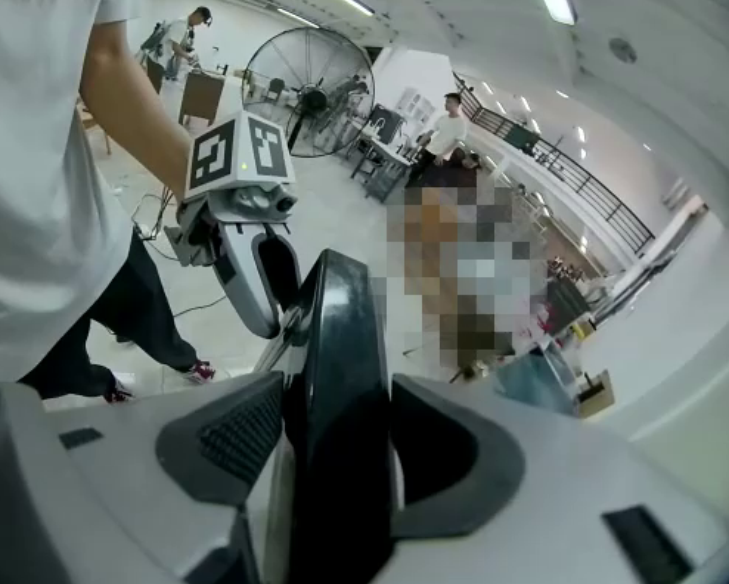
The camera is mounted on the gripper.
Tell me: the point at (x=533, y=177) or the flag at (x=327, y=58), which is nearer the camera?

not found

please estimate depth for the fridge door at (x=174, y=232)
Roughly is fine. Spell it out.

no fridge door in view

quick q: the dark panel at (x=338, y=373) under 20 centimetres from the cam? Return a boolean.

true

